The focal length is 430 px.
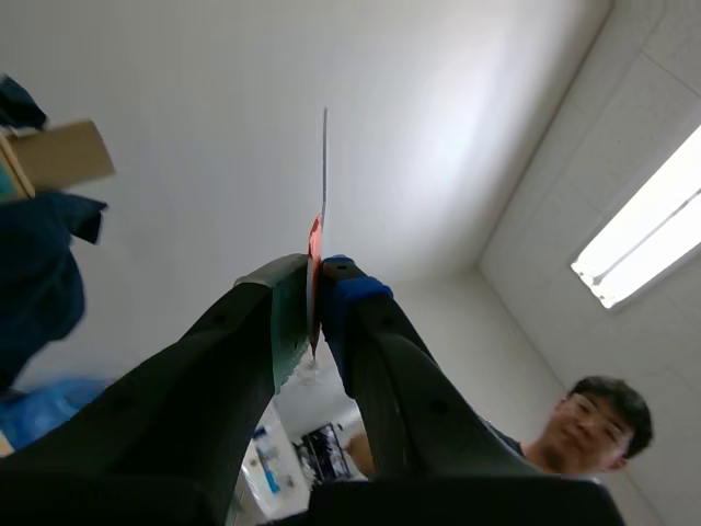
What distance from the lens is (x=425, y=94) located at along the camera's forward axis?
1337mm

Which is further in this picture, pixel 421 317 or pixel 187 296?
pixel 421 317

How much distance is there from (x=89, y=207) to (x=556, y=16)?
1.400 meters

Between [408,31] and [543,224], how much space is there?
1.299 metres

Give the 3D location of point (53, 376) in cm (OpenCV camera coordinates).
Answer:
(-119.9, 45.8, 166.8)

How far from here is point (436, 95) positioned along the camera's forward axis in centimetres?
136.4

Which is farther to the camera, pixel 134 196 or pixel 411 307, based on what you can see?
pixel 411 307

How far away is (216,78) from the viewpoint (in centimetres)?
99.9

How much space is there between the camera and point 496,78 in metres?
1.421

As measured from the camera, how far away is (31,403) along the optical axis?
1.568 m

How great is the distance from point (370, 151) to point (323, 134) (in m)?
0.254

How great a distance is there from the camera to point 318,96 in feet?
3.833

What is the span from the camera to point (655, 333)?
174.1 cm

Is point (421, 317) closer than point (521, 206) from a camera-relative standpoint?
No

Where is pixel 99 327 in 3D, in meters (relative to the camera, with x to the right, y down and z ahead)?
(-0.951, 0.246, 1.565)

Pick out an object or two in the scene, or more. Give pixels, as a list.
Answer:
- thin clear strip (325, 164)

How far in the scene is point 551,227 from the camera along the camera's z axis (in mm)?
2040

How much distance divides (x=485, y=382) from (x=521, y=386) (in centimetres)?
21.8
